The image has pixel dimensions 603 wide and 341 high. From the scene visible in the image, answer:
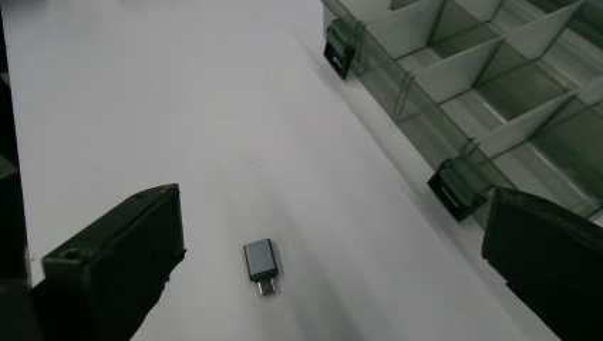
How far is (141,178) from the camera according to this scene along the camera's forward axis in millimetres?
191

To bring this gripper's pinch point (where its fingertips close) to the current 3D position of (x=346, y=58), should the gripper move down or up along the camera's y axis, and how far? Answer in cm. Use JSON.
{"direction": "up", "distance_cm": 7.8}

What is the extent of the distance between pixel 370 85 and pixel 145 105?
157mm

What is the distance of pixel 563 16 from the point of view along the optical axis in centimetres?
18.7

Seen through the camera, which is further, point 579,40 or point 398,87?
point 579,40

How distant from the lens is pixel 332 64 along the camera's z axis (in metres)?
0.22

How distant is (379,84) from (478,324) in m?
0.14

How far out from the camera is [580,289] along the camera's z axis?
6.3 cm

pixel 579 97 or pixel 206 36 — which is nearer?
pixel 579 97

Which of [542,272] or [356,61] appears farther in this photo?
[356,61]

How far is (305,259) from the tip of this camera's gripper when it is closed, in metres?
0.06

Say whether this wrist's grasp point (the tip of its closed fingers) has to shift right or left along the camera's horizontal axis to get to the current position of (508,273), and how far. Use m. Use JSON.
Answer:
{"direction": "right", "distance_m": 0.045}

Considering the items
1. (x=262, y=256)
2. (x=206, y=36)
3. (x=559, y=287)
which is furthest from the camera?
(x=206, y=36)

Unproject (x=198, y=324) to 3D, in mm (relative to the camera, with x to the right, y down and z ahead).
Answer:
(-50, 75, 149)

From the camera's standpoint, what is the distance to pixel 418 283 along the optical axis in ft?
0.50

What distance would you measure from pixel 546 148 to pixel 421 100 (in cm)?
8.5

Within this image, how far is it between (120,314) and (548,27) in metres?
0.26

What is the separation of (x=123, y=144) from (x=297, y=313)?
0.16m

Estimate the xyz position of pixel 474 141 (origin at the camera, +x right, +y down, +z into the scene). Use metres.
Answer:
(0.079, -0.013, 0.140)

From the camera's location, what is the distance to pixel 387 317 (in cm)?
14.5

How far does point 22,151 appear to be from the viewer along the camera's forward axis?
0.677 feet

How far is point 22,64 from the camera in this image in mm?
249

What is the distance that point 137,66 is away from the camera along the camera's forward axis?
0.24 metres

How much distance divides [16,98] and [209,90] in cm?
14.8

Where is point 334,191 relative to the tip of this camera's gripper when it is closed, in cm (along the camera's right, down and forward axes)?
(1.1, 0.5, 6.6)

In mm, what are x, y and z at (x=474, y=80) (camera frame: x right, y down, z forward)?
(113, -59, 200)

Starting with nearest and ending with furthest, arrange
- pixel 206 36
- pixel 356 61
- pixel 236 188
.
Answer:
pixel 236 188 → pixel 356 61 → pixel 206 36
